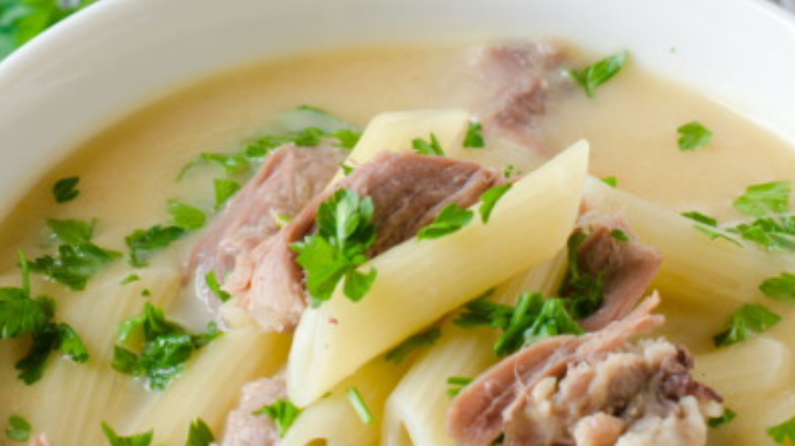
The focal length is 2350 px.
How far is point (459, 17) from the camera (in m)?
0.34
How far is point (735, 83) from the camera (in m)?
0.33
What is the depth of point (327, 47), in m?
0.34
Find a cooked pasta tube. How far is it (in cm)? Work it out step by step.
Location: (436, 277)
Opposite edges: (289, 376), (588, 164)
Size in the image = sqrt((588 - 289)^2 + (376 - 164)^2) = 367 px
True size: about 4.5 cm
Depth = focal length * true size / size in the image = 2350 * 4.5 / 367 = 28.8 cm
